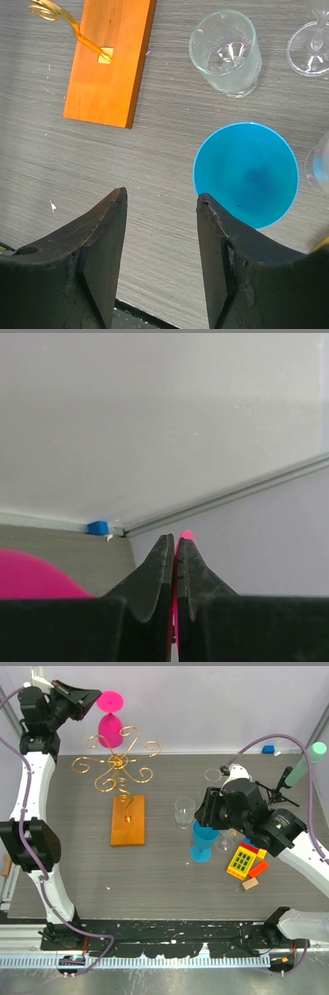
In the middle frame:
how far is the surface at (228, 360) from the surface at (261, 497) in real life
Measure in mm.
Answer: approx. 592 millimetres
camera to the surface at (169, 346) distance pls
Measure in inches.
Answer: approx. 13.5 inches
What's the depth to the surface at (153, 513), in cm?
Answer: approx. 97.0 centimetres
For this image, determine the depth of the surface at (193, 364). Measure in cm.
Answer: approx. 37.9 centimetres
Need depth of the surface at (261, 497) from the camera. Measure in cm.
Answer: approx. 92.6 centimetres
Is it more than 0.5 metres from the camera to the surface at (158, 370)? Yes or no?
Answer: no
